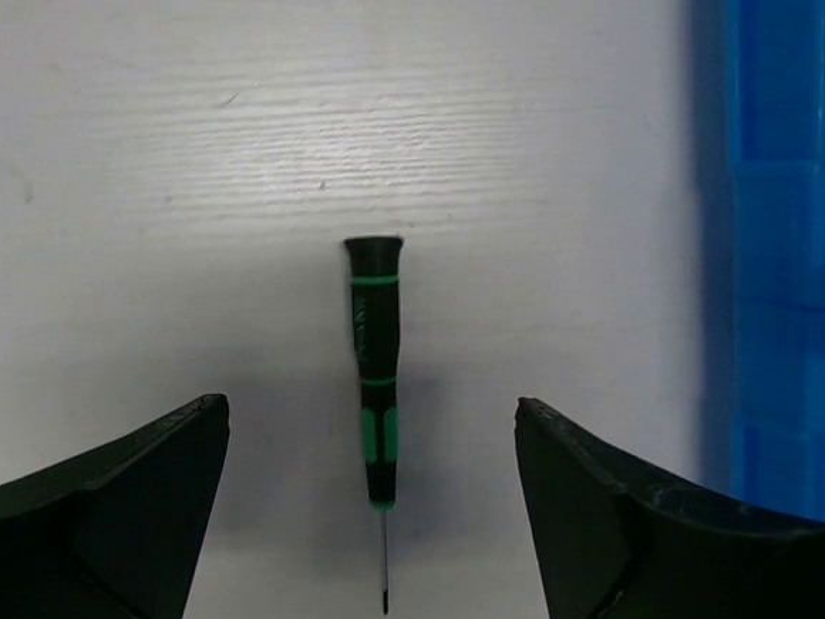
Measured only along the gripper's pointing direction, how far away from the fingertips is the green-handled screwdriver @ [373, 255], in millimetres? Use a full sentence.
To be level with the green-handled screwdriver @ [373, 255], the gripper must still advance 55 mm.
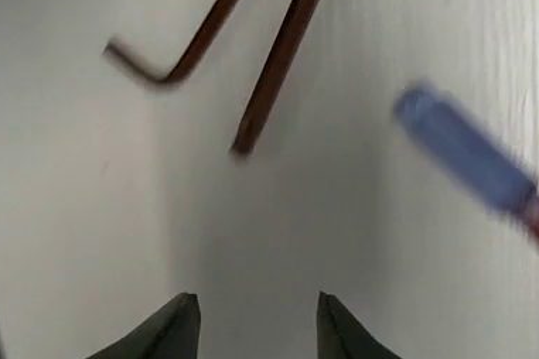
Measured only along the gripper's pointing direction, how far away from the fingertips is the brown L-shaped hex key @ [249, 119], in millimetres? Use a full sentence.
To be level with the brown L-shaped hex key @ [249, 119], the gripper must still advance 89 mm.
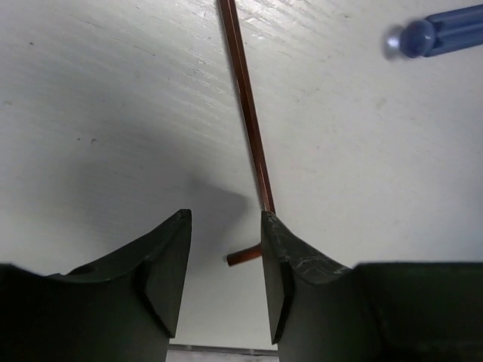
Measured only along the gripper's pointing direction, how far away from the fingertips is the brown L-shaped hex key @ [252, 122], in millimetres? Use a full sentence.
To be level with the brown L-shaped hex key @ [252, 122], the gripper must still advance 30 mm.
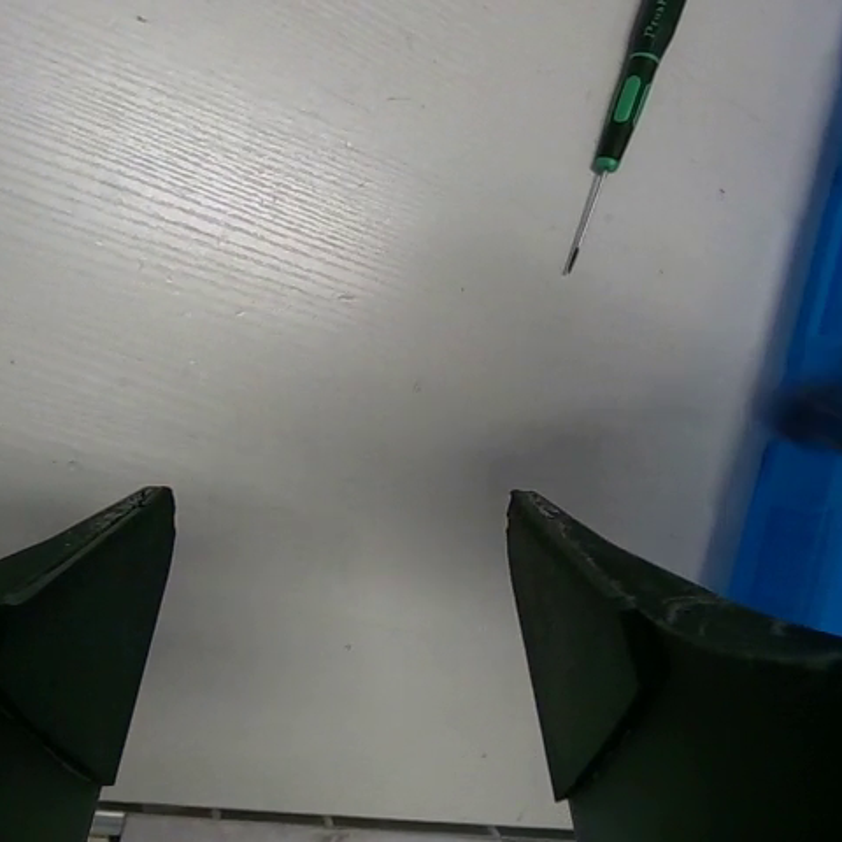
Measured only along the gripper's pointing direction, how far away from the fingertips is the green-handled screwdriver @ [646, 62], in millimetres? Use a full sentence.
To be level with the green-handled screwdriver @ [646, 62], the gripper must still advance 234 mm.
